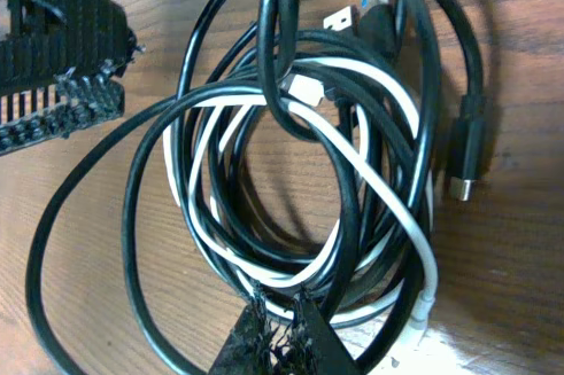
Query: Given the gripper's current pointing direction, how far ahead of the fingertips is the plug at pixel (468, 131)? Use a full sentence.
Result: Ignoring sideways offset, the plug at pixel (468, 131) is ahead of the fingertips along the gripper's axis by 3.9 cm.
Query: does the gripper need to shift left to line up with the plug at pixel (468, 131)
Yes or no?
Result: No.
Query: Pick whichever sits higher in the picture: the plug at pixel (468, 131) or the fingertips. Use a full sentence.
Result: In the picture, the plug at pixel (468, 131) appears higher than the fingertips.
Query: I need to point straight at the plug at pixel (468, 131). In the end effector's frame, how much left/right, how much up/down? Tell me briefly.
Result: Move 6.0 cm to the right and 4.3 cm up.
